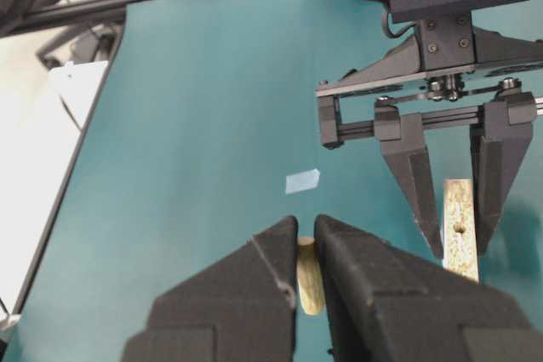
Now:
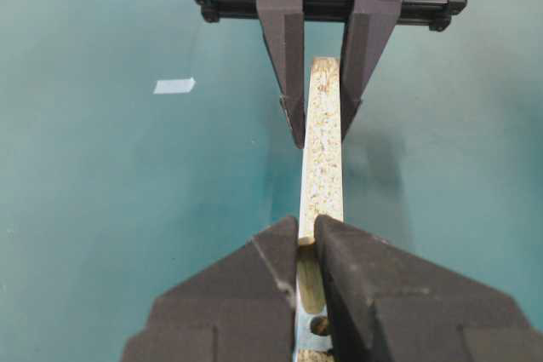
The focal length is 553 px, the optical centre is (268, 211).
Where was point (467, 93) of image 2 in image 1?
out of view
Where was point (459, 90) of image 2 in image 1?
out of view
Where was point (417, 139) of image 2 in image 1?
out of view
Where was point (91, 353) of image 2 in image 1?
out of view
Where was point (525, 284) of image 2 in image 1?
out of view
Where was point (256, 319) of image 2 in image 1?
on the gripper
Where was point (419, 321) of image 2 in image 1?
on the gripper
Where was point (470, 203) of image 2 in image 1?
out of view
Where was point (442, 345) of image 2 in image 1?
on the gripper
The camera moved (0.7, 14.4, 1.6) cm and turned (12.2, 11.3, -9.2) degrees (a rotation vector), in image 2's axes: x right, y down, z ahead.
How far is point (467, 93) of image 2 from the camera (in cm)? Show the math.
Same point in image 1: out of view, so can't triangulate
Depth ≈ 36.4 cm
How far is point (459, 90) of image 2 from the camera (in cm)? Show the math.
Same point in image 1: out of view, so can't triangulate
Depth ≈ 36.8 cm
